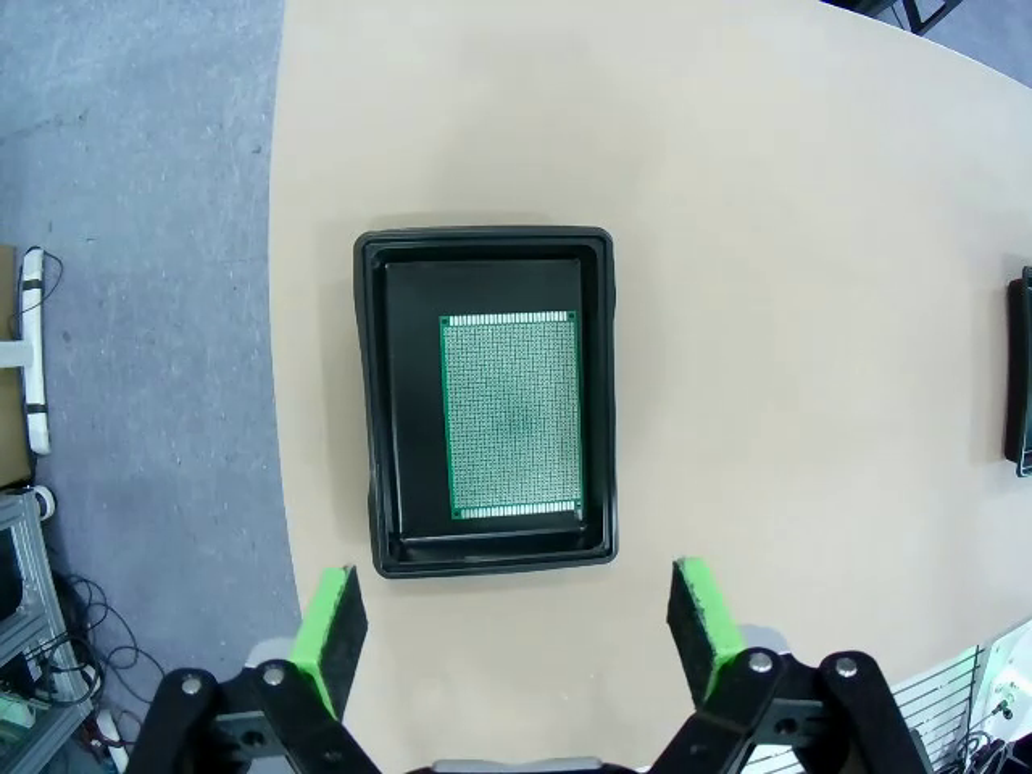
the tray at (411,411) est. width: 13.2 cm
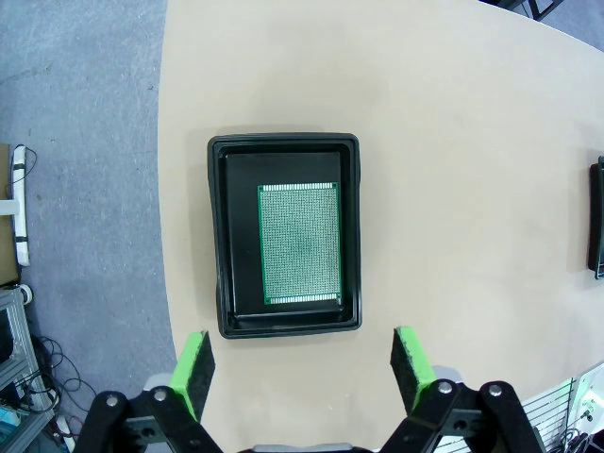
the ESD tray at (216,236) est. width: 13.5 cm
